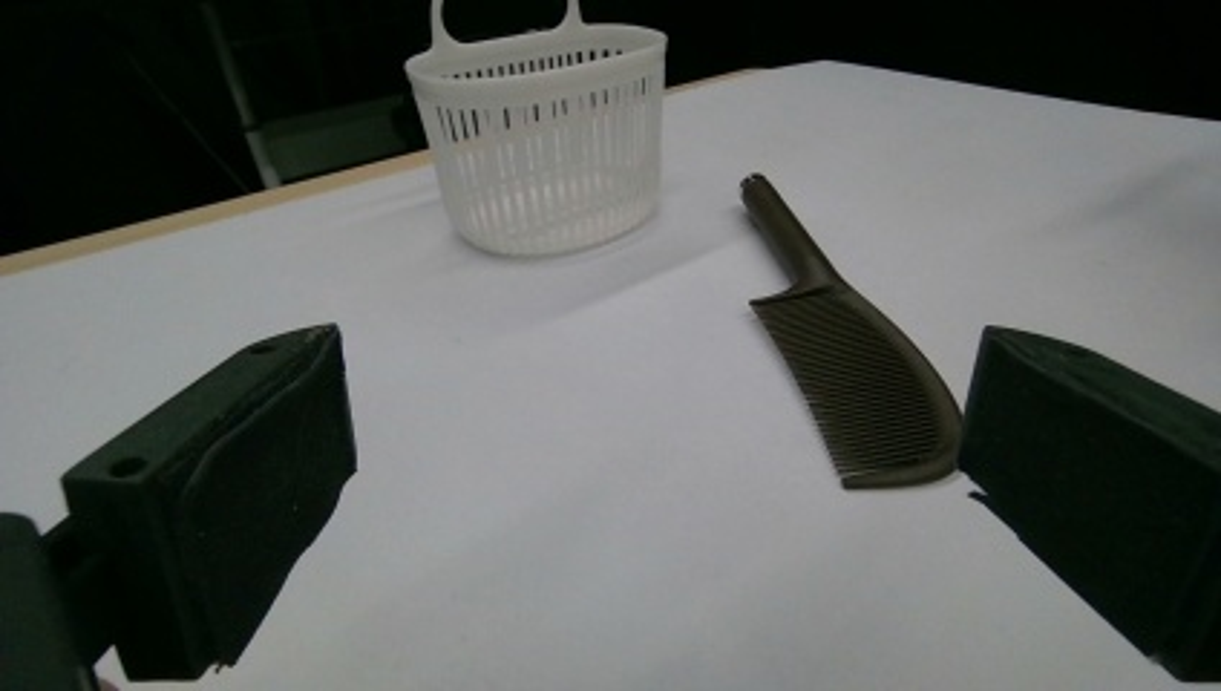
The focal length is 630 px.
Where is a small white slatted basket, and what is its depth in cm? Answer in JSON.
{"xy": [537, 102], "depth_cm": 28.1}
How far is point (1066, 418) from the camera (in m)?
0.073
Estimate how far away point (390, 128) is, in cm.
166.9
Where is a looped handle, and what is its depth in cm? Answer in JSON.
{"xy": [442, 41], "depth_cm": 32.6}
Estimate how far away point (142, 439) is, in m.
0.063
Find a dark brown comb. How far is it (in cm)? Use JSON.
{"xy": [888, 416], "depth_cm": 21.8}
